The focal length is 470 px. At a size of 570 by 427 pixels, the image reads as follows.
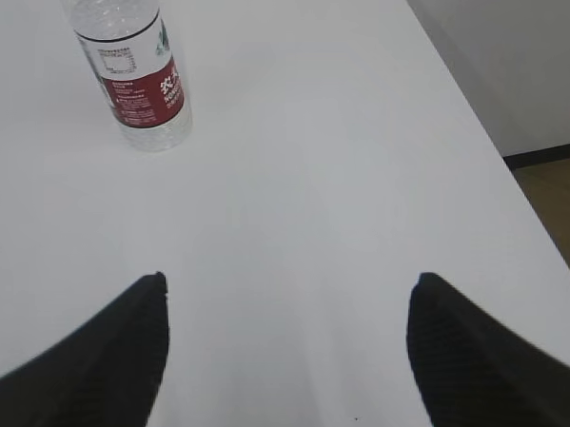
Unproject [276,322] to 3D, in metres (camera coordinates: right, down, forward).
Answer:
(-0.006, 0.079, 0.341)

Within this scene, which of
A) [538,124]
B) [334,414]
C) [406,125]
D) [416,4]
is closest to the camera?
[334,414]

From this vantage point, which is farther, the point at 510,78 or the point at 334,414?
the point at 510,78

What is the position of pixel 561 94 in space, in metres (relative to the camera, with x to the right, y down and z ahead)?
(0.610, -0.262, 1.021)

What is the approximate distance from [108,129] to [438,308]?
0.405 metres

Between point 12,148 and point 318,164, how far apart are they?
277mm

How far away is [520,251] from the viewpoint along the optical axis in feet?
1.212

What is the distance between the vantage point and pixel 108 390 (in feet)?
0.272

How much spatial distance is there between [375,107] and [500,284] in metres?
0.197

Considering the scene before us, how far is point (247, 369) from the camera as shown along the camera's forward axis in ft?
1.063

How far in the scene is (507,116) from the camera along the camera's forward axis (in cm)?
105.4

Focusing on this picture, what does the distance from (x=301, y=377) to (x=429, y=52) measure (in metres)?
0.357

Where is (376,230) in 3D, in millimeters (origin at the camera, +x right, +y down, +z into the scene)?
(74, 14, 380)

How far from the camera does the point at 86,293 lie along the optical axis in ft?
1.162

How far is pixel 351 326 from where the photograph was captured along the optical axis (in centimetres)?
33.9

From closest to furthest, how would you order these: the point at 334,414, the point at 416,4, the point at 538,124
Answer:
the point at 334,414 < the point at 416,4 < the point at 538,124

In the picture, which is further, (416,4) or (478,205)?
(416,4)

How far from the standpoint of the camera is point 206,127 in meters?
0.439

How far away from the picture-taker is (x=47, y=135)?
1.424ft

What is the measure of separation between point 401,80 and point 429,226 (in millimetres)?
171

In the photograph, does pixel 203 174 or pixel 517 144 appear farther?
pixel 517 144

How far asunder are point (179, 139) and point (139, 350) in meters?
0.349

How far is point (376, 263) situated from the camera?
0.364m
